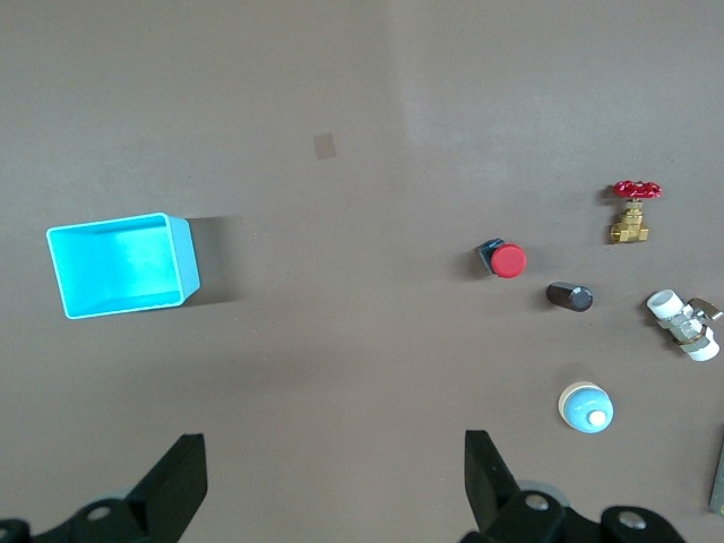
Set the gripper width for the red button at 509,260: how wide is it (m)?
roughly 0.039 meters

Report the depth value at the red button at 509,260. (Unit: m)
It's 0.485 meters away.

